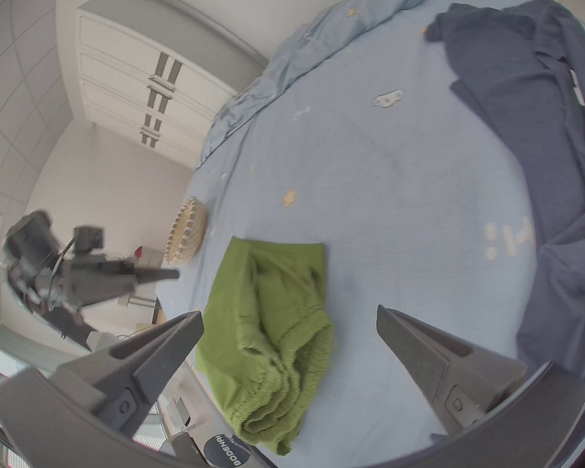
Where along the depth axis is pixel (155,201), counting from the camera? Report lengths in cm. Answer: About 232.1 centimetres
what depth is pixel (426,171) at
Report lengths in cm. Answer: About 17.4 centimetres
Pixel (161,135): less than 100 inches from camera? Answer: Yes
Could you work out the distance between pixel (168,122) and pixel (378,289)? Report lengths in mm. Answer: About 2174 millimetres
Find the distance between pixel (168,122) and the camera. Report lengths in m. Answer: About 1.455 metres
